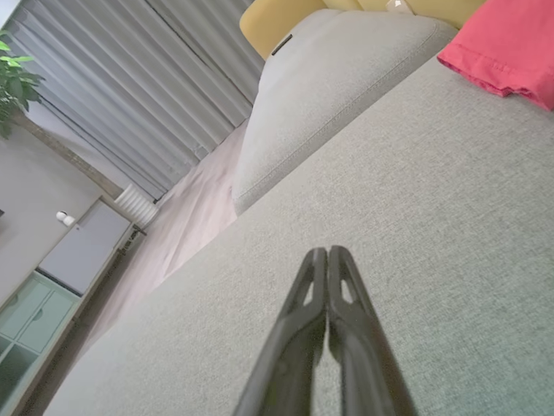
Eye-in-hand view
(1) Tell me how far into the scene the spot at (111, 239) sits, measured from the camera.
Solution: 302 centimetres.
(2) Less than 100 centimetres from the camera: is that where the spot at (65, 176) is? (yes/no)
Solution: No.
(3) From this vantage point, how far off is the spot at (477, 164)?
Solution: 21 centimetres.
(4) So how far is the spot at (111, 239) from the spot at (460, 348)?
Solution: 320 centimetres.
